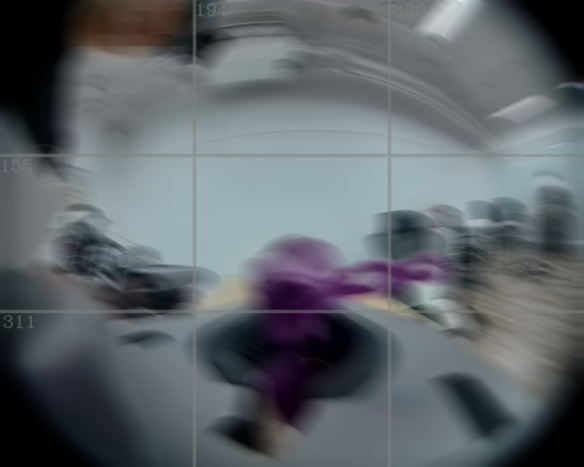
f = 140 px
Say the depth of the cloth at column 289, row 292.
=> 8 cm
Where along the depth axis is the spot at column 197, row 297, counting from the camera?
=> 120 cm
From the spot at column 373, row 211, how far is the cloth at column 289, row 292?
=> 158 cm
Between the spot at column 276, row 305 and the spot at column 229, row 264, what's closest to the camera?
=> The spot at column 276, row 305
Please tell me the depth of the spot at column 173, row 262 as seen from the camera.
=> 118 cm
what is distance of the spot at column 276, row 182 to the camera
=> 130 cm
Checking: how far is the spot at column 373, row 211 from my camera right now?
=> 139 cm
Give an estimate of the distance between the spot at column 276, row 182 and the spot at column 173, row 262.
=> 140 cm
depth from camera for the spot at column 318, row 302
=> 8 cm
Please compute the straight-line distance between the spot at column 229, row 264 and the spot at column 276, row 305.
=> 135 cm
